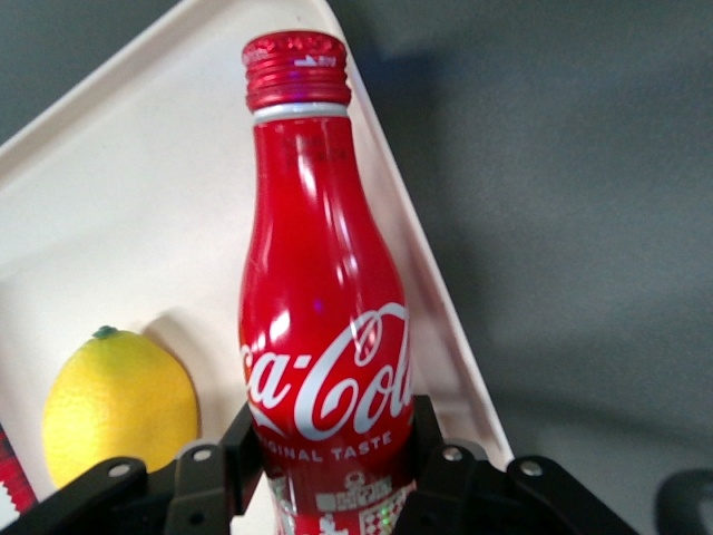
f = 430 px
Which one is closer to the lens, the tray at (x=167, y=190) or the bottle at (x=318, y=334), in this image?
It's the bottle.
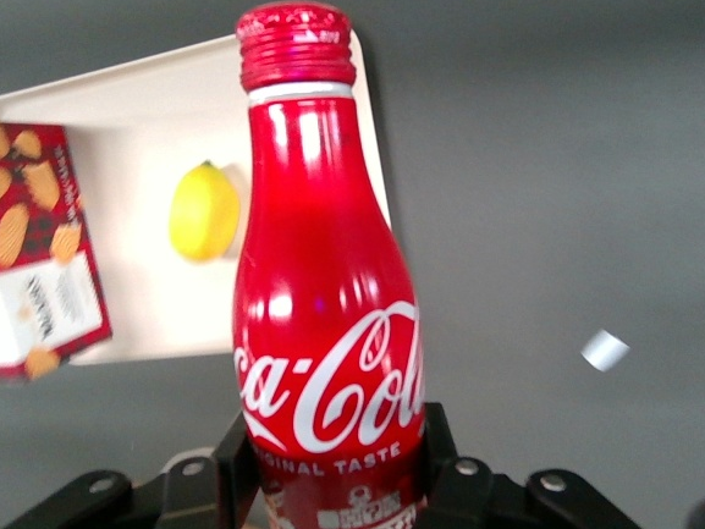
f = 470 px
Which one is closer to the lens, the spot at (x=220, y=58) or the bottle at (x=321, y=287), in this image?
It's the bottle at (x=321, y=287).
